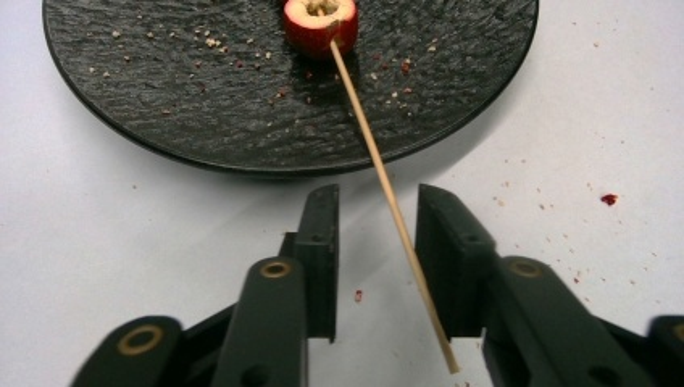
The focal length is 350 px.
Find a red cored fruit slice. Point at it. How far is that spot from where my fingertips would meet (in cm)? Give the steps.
Where the fingertips would meet: pixel (372, 216), depth ≈ 11.4 cm
Red cored fruit slice: pixel (312, 29), depth ≈ 13.1 cm
Ahead = object depth - fingertip depth = 13.1 - 11.4 = 1.7 cm
Right of the fingertips ≈ -2.1 cm
Down from the fingertips ≈ -6.9 cm
Straight-line distance = √(ahead² + right² + down²) = √(1.7² + (-2.1)² + (-6.9)²) = 7.4 cm
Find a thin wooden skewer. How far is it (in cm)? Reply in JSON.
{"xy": [368, 144], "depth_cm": 11.8}
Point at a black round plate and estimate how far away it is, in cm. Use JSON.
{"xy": [231, 105], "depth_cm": 13.3}
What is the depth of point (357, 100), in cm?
12.8
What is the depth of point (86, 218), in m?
0.129
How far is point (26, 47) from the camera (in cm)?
16.1
